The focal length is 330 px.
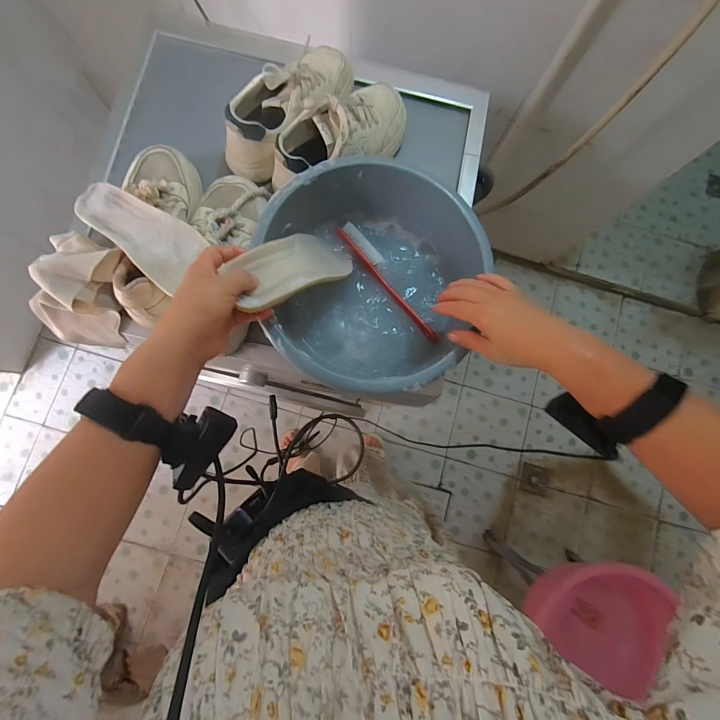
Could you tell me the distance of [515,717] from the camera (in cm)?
16.7

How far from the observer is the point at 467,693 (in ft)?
0.585

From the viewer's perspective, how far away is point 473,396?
1.374 m

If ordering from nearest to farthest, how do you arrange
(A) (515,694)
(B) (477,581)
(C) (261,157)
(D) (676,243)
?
1. (A) (515,694)
2. (B) (477,581)
3. (C) (261,157)
4. (D) (676,243)

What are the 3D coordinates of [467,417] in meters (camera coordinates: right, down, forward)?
(0.452, 0.242, 1.377)

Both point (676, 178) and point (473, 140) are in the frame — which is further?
point (676, 178)

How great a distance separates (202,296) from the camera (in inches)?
11.53

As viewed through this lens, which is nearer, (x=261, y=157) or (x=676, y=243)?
(x=261, y=157)

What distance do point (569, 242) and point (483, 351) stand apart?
1294mm

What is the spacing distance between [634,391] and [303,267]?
0.346 m

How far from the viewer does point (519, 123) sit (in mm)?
898

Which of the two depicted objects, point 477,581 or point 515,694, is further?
point 477,581

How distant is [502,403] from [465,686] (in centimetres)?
127.7

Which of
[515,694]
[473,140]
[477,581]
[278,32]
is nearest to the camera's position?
[515,694]

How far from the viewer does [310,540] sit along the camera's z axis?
0.338 metres

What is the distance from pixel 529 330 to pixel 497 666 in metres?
0.262

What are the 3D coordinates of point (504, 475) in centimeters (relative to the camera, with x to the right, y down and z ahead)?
(59.5, 47.4, 135.6)

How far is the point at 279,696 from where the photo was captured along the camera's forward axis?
0.183m

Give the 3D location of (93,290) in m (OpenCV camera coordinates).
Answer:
(-0.343, -0.089, 0.424)

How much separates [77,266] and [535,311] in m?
0.520

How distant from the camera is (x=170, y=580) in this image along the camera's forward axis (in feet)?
3.829

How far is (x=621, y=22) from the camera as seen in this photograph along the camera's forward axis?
631mm

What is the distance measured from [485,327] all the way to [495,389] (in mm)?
1112
